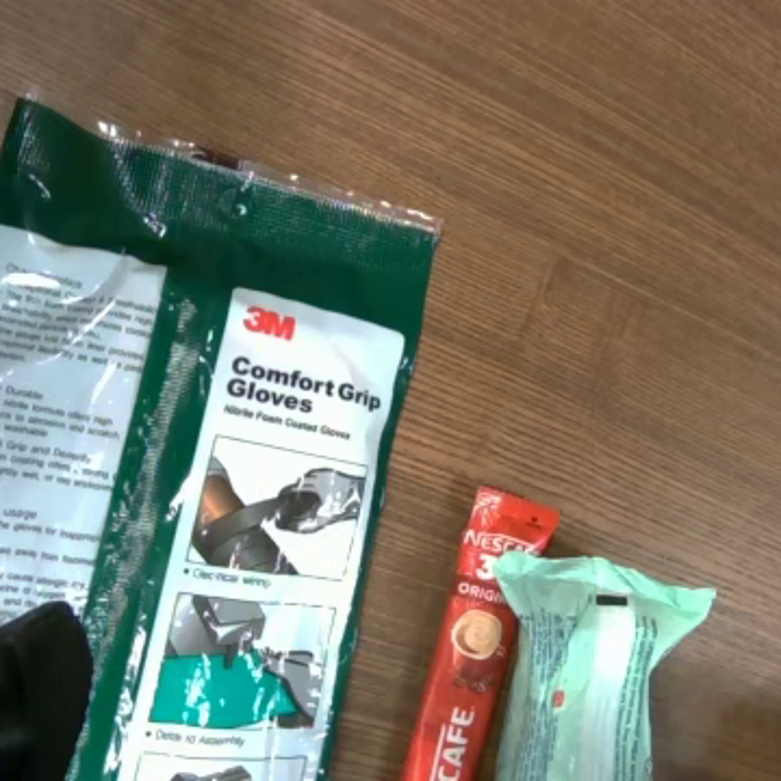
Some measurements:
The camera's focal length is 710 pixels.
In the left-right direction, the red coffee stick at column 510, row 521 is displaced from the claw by 1.9 cm right.
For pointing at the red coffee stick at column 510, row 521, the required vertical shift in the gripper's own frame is down.
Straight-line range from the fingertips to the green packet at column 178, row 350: 15.1 cm.
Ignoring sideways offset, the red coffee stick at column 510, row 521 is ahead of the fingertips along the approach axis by 13.5 cm.
